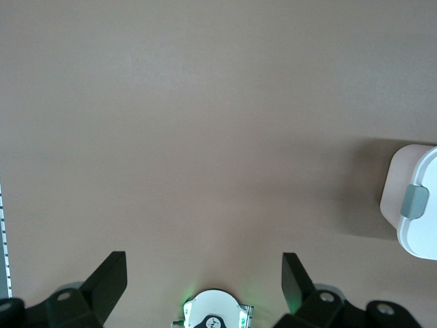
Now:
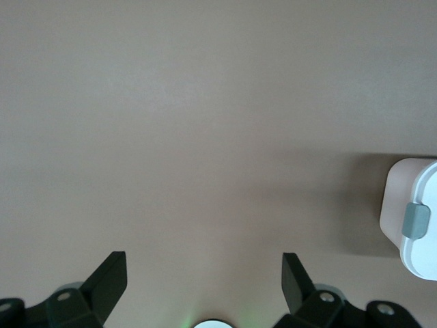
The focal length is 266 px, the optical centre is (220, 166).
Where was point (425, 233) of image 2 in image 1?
[423, 213]
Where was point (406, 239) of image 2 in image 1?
[404, 219]
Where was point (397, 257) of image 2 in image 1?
[394, 238]
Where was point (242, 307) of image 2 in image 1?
[243, 279]
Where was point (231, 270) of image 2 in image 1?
[235, 244]
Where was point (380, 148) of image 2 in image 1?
[386, 134]
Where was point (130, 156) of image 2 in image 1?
[143, 130]
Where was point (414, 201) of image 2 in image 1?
[415, 183]
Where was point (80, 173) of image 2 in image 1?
[96, 144]
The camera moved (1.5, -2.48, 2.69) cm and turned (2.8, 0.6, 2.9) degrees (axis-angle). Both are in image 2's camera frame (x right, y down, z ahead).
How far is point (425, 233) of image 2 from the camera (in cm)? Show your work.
In image 1: (423, 213)
Lens distortion: small
Corrected for the turn = (423, 213) rotated by (-2.8, -0.6, -2.9) degrees = (423, 216)
Shift in y = 216 − 233 = -17 px
Pixels from centre = 216 − 166 = 50 px
Depth = (focal length × move down − pixels from centre × move ahead) ÷ shift = (266 × (-2.48) − 50 × 2.69) ÷ (-17) = (-659.68 − 134.5) ÷ (-17) = -794.18 ÷ (-17) = 46.7 cm
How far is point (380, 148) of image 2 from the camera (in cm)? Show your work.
In image 1: (386, 134)
Lens distortion: small
Corrected for the turn = (386, 134) rotated by (-2.8, -0.6, -2.9) degrees = (380, 139)
Shift in y = 139 − 148 = -9 px, too small to triangulate
Depth by eye ≈ 59.9 cm
